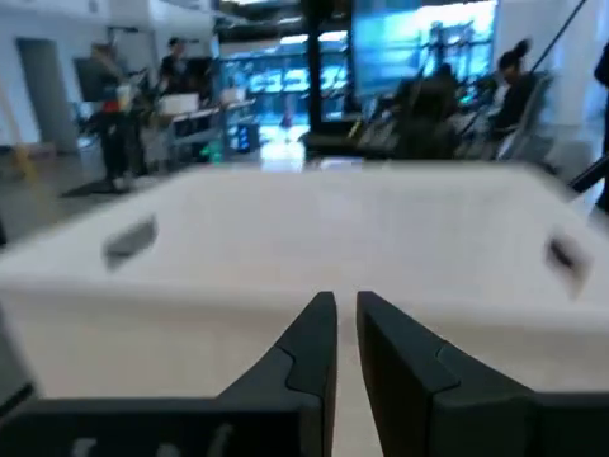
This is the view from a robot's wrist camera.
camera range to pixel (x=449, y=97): 53.1 centimetres.
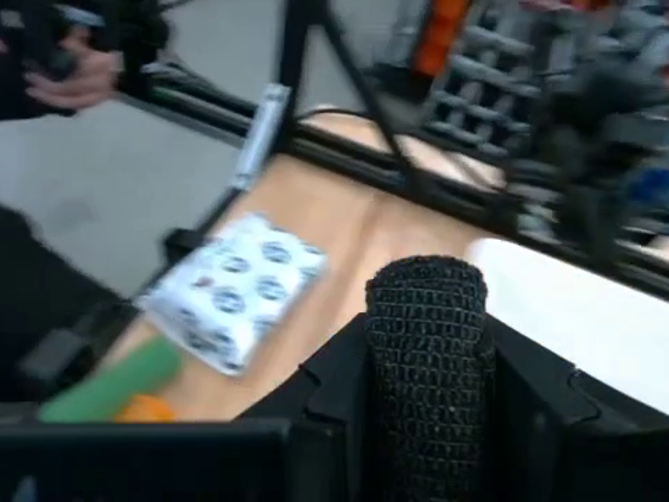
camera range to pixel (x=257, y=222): 52.5 centimetres.
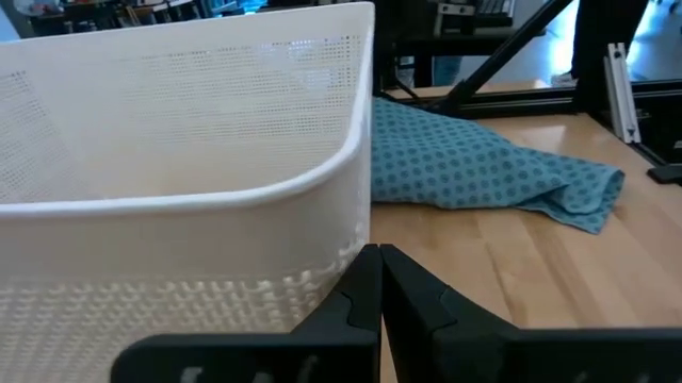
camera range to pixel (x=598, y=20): 52.9 centimetres.
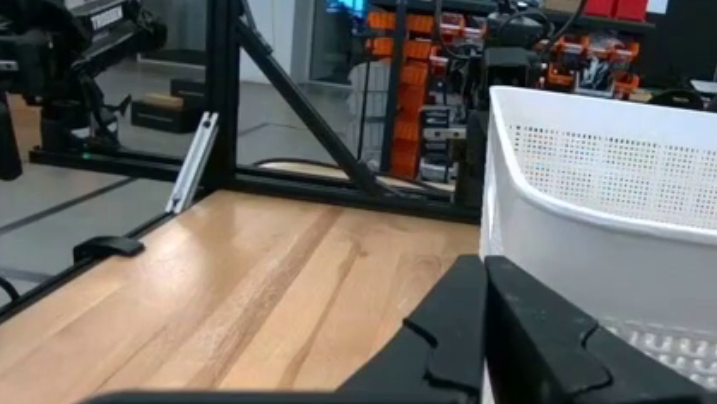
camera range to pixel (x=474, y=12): 236.5 centimetres.
